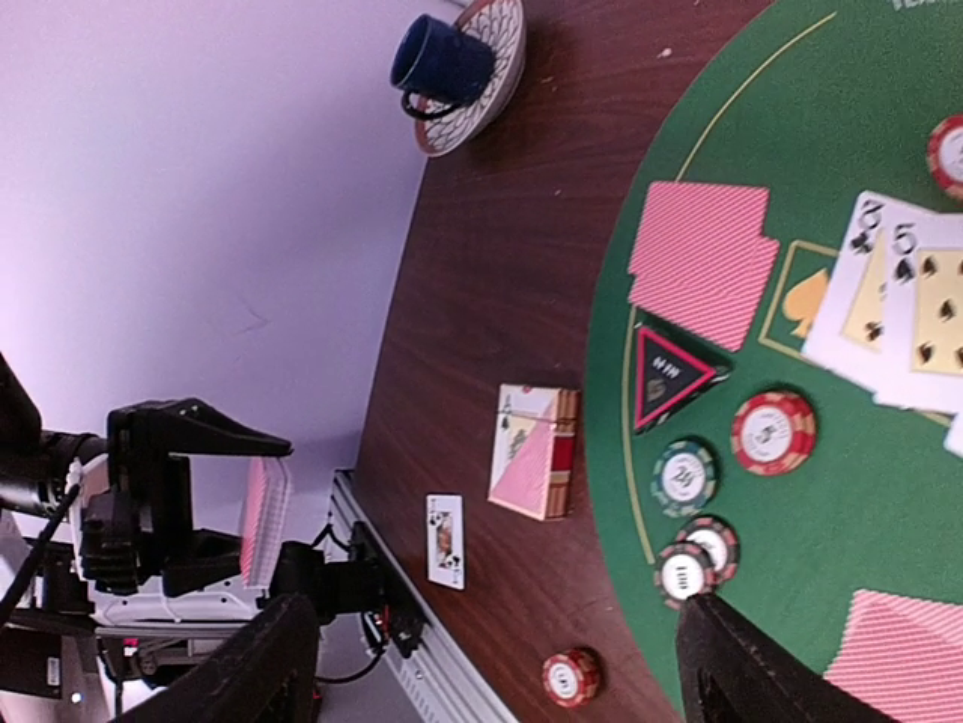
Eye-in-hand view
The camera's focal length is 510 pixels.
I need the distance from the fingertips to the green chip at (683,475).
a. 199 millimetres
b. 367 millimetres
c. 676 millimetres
a.
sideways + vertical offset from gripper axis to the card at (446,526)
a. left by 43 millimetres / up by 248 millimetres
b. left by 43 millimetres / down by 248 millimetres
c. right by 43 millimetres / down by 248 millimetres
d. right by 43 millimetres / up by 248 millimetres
b.
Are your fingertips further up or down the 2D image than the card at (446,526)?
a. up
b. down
b.
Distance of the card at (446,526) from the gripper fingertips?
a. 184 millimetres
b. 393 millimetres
b.
